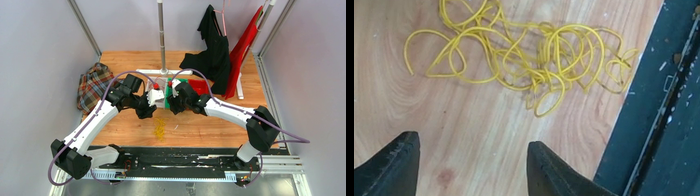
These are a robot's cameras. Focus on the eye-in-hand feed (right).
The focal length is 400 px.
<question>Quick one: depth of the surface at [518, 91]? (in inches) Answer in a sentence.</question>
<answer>It's 12.4in away.</answer>
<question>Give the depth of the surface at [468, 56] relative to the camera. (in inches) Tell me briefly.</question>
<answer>Looks like 12.0in.</answer>
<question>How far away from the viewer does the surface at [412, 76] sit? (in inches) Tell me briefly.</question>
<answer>Roughly 11.9in from the viewpoint.</answer>
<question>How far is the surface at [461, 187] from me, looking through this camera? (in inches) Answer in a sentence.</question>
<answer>The camera is 12.8in from the surface at [461, 187].</answer>
